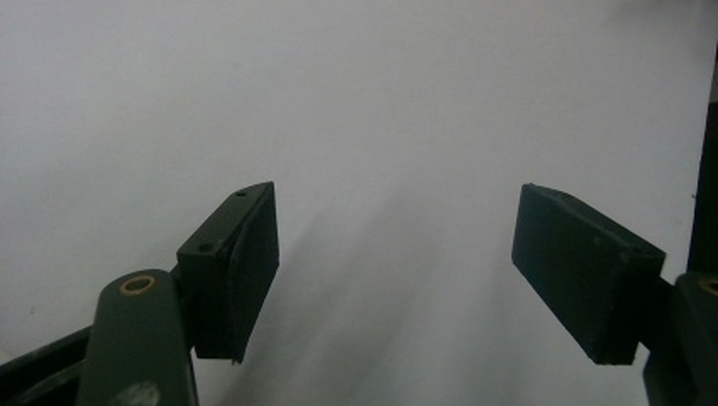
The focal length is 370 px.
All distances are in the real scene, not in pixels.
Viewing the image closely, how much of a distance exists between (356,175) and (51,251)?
0.103m

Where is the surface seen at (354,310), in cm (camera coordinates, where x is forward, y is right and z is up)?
(12.0, -0.1, -3.6)

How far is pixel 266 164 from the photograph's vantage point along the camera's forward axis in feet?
0.454

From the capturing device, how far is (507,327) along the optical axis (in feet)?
0.410

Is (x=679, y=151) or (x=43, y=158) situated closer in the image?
(x=43, y=158)

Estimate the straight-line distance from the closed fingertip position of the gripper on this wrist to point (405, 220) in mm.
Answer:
26

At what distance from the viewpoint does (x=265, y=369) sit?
0.356 ft

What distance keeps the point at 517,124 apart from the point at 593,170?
0.039 meters

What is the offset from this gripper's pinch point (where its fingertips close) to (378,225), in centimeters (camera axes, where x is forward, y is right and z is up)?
(2.2, -0.3, -0.2)

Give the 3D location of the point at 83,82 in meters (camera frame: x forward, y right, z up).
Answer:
(0.141, -0.106, 0.047)

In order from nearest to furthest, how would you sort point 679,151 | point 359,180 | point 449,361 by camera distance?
1. point 449,361
2. point 359,180
3. point 679,151

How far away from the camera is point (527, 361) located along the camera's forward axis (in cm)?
12.1

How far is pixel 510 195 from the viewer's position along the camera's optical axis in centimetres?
15.0

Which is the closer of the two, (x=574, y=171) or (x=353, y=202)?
(x=353, y=202)

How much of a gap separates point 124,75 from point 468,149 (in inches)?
5.65

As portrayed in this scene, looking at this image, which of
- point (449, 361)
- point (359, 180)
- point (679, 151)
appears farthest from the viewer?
point (679, 151)

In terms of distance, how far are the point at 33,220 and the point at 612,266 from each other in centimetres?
15.9

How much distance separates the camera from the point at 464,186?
5.83 inches

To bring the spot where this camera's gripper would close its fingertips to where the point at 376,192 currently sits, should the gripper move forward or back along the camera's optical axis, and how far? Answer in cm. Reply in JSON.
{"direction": "forward", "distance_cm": 2.8}

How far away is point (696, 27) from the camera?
0.745ft

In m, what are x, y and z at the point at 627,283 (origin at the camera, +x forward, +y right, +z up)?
(0.067, 0.050, -0.015)

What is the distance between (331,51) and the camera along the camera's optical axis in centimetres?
16.8

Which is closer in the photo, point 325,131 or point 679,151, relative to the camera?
point 325,131

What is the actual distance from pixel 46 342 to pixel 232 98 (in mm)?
101

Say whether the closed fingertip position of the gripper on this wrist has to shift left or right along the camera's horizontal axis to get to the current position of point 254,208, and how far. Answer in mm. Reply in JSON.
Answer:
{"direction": "left", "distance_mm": 34}

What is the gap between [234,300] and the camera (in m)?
0.069

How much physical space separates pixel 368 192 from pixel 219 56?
88 millimetres
